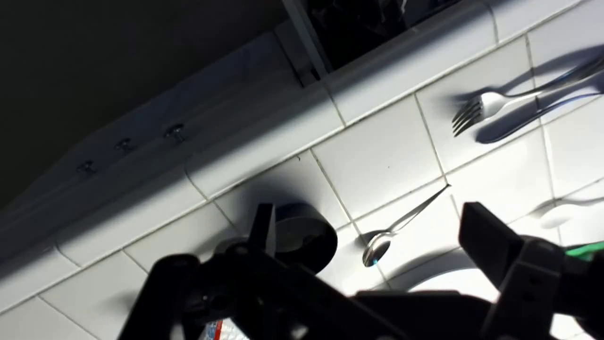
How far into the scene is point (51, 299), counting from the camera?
37.8 cm
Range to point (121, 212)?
34.1 cm
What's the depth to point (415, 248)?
42.7 cm
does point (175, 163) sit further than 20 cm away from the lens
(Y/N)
Y
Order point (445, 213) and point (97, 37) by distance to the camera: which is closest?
point (445, 213)
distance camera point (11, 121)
107.7 cm
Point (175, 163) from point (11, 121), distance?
108.4 cm
